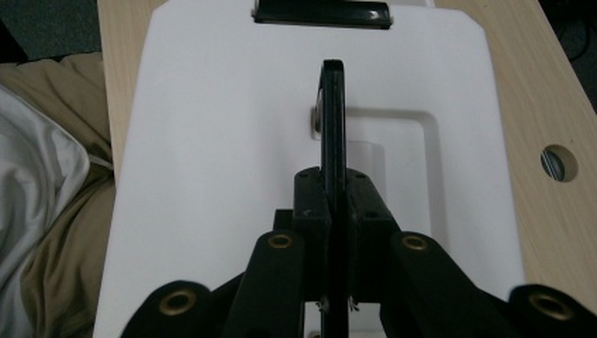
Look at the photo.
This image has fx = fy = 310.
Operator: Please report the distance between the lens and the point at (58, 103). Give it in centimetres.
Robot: 42 cm.
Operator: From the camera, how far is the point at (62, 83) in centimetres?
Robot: 42 cm.
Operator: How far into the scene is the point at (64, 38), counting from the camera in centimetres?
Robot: 105 cm.
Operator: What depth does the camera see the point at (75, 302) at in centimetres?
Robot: 37 cm.
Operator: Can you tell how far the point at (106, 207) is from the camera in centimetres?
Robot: 40 cm.
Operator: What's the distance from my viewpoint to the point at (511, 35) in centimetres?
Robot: 43 cm.
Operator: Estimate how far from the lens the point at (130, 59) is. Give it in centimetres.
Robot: 36 cm.
